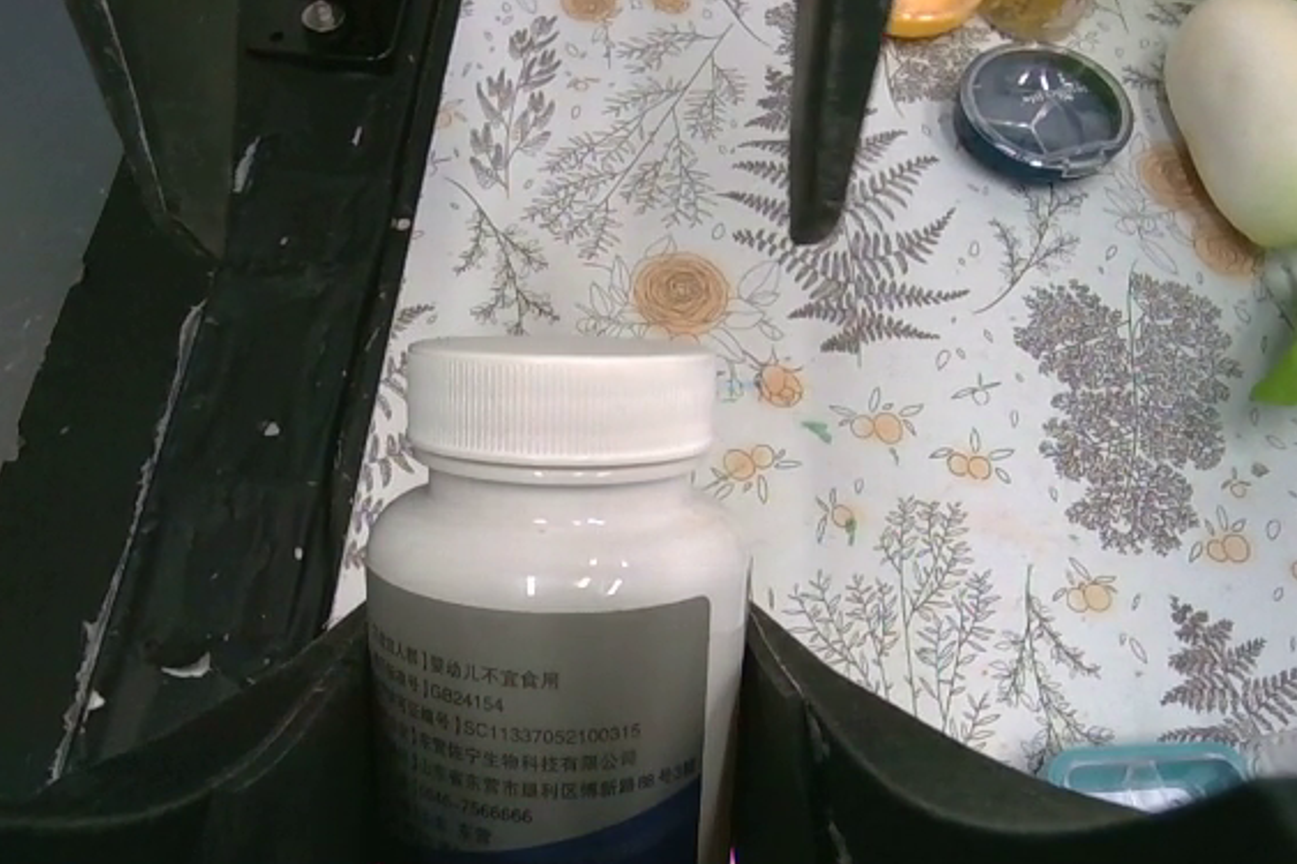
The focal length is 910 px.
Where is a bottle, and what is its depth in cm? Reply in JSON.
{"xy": [556, 586], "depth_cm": 9.8}
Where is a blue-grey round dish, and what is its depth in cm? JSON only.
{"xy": [1042, 114], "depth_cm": 39.1}
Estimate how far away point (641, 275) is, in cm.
37.2
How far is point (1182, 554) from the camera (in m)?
0.328
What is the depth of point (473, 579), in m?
0.100
